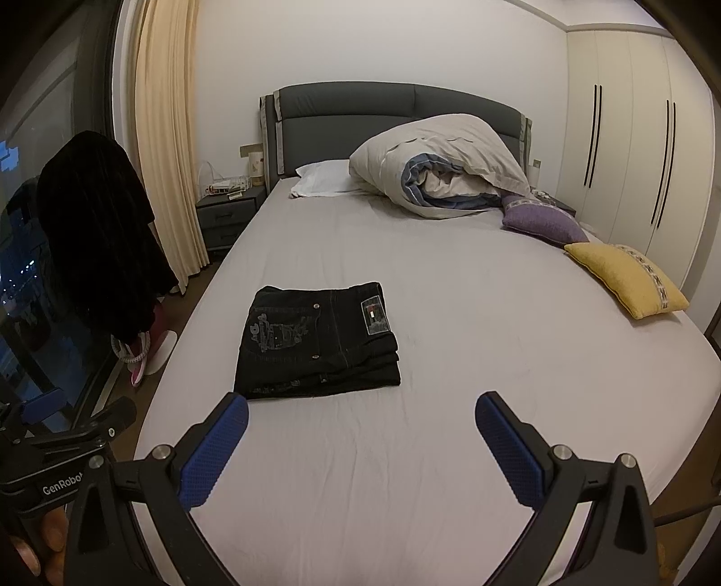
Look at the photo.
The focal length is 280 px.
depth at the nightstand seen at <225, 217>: 2.0 m.
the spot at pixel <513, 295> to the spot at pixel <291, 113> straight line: 2.0 m.
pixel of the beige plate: Not in frame.
